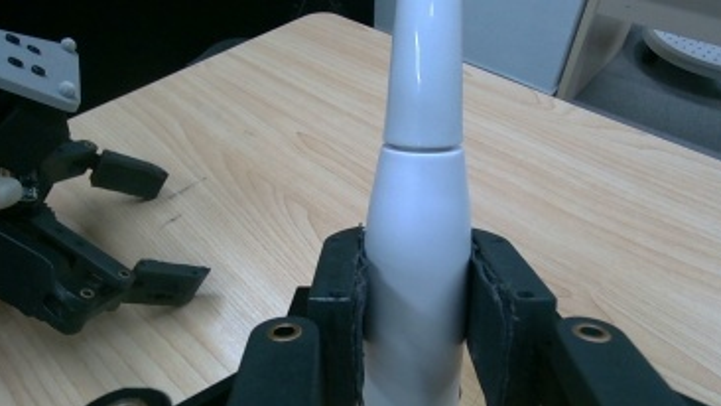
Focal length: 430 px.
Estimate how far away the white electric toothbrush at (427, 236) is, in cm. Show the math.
Actual span: about 2.2 cm
Opposite edges: (365, 235), (469, 237)
Span in pixels = sqrt((469 - 365)^2 + (237 - 235)^2) = 104 px
Depth = focal length * actual span / span in pixels = 430 * 2.2 / 104 = 9.1 cm
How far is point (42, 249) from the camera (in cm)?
17.4
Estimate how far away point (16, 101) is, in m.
0.164
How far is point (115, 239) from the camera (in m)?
0.272
